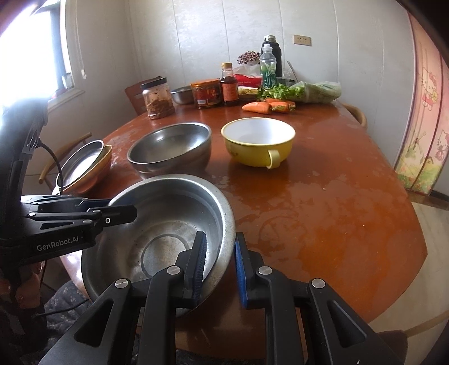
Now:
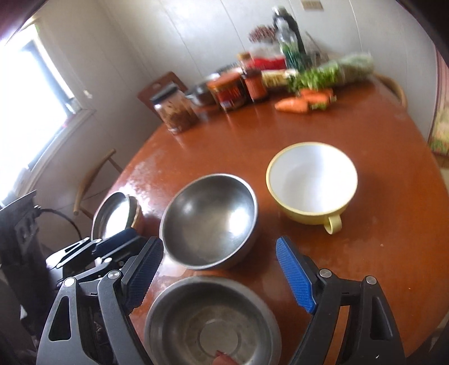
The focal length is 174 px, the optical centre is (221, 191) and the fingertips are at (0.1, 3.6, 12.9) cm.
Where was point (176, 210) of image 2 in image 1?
[143, 141]
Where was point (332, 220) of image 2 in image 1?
[272, 153]
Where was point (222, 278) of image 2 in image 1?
[176, 174]
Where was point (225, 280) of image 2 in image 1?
[178, 175]
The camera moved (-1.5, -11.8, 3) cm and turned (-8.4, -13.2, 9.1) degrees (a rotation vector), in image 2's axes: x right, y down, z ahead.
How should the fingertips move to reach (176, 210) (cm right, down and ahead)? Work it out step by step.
Same point in image 1: (143, 141)
Lens distortion: large, but it has little effect on this depth
Corrected for the turn = (143, 141) rotated by (8.4, 13.2, -9.1) degrees = (176, 127)
Shift in y = 127 - 210 = -83 px
Pixels from centre = 127 - 191 = -64 px
Depth = (focal length × move down - pixels from centre × move ahead) / shift = (174 × (-11.8) - (-64) × 3) / (-83) = (-2053.2 - (-192)) / (-83) = -1861.2 / (-83) = 22.4 cm
Right of the camera ≈ -6.0 cm
Down from the camera ≈ 2.5 cm
Offset = (right, down, depth) - fingertips = (-6.0, 2.5, 22.4) - (0.1, 3.6, 12.9) = (-6.1, -1.1, 9.5) cm
Is that point where the fingertips would close? no
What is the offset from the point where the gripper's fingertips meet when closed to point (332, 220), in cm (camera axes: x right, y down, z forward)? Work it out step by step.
Same point in image 1: (272, 153)
Lens distortion: too large to triangulate
Depth by eye ≈ 14.5 cm
Right of the camera ≈ 11.1 cm
Down from the camera ≈ 2.8 cm
Offset = (right, down, depth) - fingertips = (11.1, 2.8, 14.5) - (0.1, 3.6, 12.9) = (11.0, -0.8, 1.6) cm
Is that point where the fingertips would close? no
